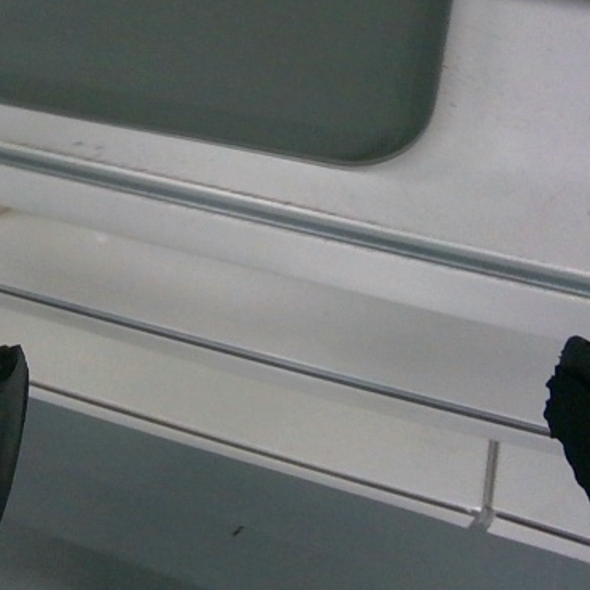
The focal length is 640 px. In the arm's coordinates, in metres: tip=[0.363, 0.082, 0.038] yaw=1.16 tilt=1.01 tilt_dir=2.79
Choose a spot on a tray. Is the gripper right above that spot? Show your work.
Tray: at (117, 2)
Spot straight below the gripper: (285, 460)
Offset right in the picture ≈ -0.075 m
Offset up in the picture ≈ 0.210 m
Picture right, in the arm's axes = (cos(yaw), sin(yaw)) = (cos(1.16), sin(1.16)) = (0.399, 0.917)
Picture up, in the arm's axes = (-sin(yaw), cos(yaw)) = (-0.917, 0.399)
Move = offset right × picture right + offset up × picture up = -0.075 × (0.399, 0.917) + 0.210 × (-0.917, 0.399) = (-0.222, 0.015) m
New position = tip + move = (0.363, 0.082) + (-0.222, 0.015) = (0.141, 0.097) m
Length of the move = √((-0.222)² + 0.015²) = 0.223 m
Lined up (within 0.02 m)? 0.223 ≥ 0.02, so no
